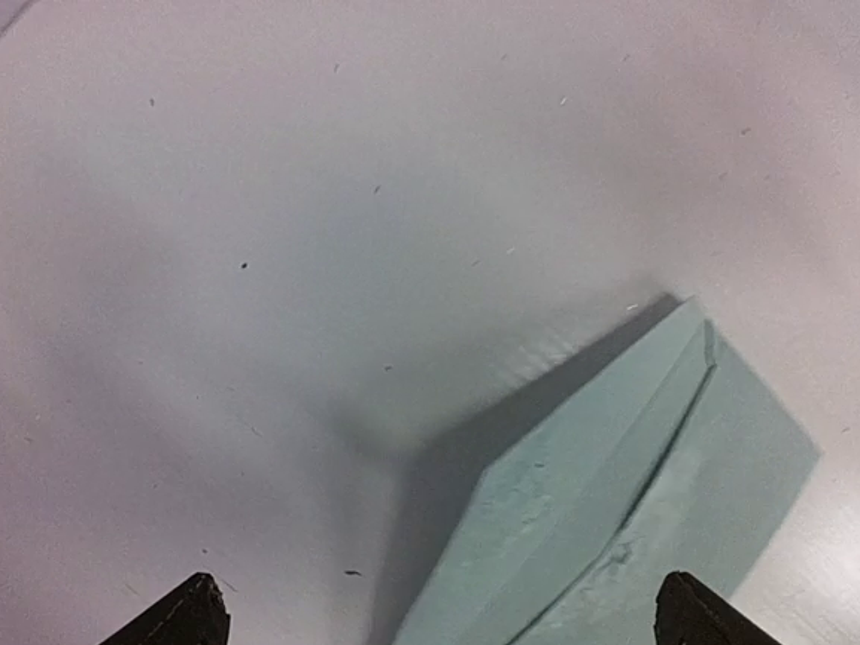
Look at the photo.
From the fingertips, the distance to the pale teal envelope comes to 159 millimeters.
